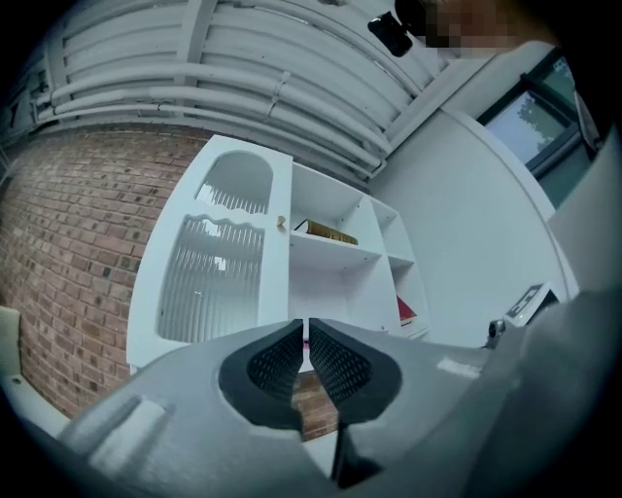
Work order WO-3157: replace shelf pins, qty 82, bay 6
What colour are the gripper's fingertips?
The fingertips are black.

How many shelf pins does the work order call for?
It calls for 82 shelf pins.

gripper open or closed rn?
Closed, or very nearly.

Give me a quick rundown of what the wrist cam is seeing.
The camera faces a white cabinet with a glazed section on one side and open shelves on the other, with a few items on the shelves. There's a brick-patterned surface to the left, white beams and pipes along the top, and a window at the upper right. The gripper's dark fingertips are in the foreground.

In the actual world, the spot at (198, 221) is how far from the spot at (289, 374) (mm)? Number only.
328

The spot at (233, 215) from the point at (217, 268), distance (mm)? Number only.
126

What's the straight distance from the spot at (201, 253) over to the spot at (407, 204) (mm)? Number only.
1369

